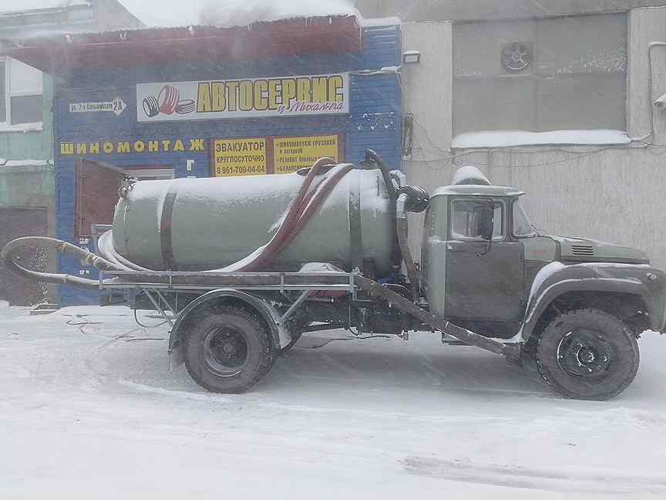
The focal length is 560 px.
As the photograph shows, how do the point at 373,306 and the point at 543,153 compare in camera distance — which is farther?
the point at 543,153

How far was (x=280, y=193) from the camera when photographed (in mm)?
6113

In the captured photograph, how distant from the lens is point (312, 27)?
985 cm

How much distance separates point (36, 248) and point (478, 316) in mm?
10896

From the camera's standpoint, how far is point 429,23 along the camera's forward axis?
35.3ft

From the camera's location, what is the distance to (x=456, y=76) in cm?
1088

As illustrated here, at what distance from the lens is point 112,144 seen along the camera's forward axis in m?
11.9

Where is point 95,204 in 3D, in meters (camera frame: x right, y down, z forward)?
(-3.53, -0.67, 8.36)

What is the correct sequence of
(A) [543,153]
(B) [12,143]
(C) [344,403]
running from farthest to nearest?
(B) [12,143]
(A) [543,153]
(C) [344,403]

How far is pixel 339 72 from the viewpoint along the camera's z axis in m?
10.9

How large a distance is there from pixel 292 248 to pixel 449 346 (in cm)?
321

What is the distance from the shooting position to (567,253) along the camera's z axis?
562cm

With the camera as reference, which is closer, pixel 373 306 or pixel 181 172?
pixel 373 306

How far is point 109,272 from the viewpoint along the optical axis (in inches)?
246

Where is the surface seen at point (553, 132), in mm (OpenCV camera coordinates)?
(4131, -2206, 10523)

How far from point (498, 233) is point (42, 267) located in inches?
431

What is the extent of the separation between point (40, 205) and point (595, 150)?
38.2 ft

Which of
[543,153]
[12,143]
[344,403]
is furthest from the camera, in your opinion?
[12,143]

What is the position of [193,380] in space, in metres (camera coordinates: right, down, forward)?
(-1.57, 1.46, 6.28)

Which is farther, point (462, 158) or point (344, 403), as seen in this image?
point (462, 158)

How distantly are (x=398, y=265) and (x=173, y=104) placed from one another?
7221 millimetres

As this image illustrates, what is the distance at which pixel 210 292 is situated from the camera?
5938 millimetres

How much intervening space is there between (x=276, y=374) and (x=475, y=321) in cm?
239
